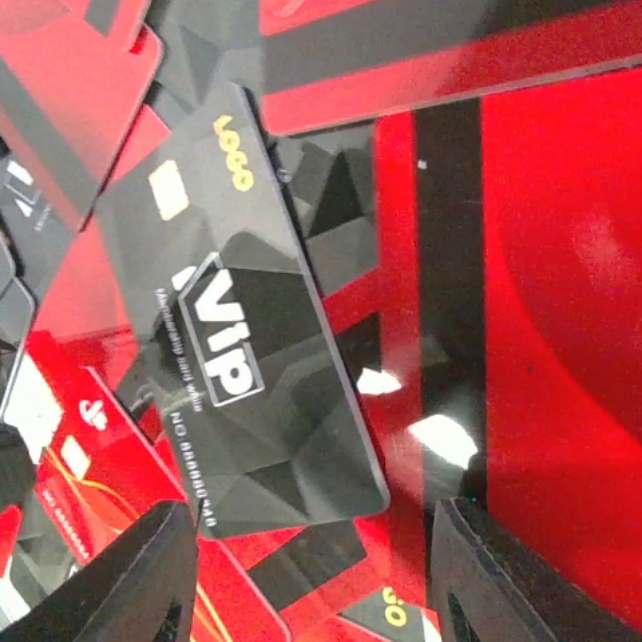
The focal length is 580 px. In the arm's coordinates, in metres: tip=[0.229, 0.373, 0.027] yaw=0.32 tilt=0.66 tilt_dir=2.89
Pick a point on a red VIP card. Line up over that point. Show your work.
Red VIP card: at (368, 59)
Spot straight below the gripper: (362, 502)
Gap right in the picture ≈ 0.002 m
Gap up in the picture ≈ 0.077 m
Picture right, in the arm's axes = (cos(yaw), sin(yaw)) = (cos(0.32), sin(0.32)) = (0.949, 0.315)
Picture up, in the arm's axes = (-sin(yaw), cos(yaw)) = (-0.315, 0.949)
Move = gap right × picture right + gap up × picture up = 0.002 × (0.949, 0.315) + 0.077 × (-0.315, 0.949) = (-0.022, 0.074) m
Target = tip + move = (0.229, 0.373) + (-0.022, 0.074) = (0.207, 0.447) m
Length of the move = √((-0.022)² + 0.074²) = 0.077 m
Lined up already (within 0.02 m)? 0.077 ≥ 0.02, so no
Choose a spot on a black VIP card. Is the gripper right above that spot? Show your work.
Black VIP card: at (246, 375)
Spot straight below the gripper: (362, 502)
Gap right in the picture ≈ -0.028 m
Gap up in the picture ≈ 0.022 m
Picture right, in the arm's axes = (cos(yaw), sin(yaw)) = (cos(0.32), sin(0.32)) = (0.949, 0.315)
Picture up, in the arm's axes = (-sin(yaw), cos(yaw)) = (-0.315, 0.949)
Move = gap right × picture right + gap up × picture up = -0.028 × (0.949, 0.315) + 0.022 × (-0.315, 0.949) = (-0.034, 0.012) m
Target = tip + move = (0.229, 0.373) + (-0.034, 0.012) = (0.195, 0.385) m
Length of the move = √((-0.034)² + 0.012²) = 0.036 m
Lined up (within 0.02 m)? 0.036 ≥ 0.02, so no
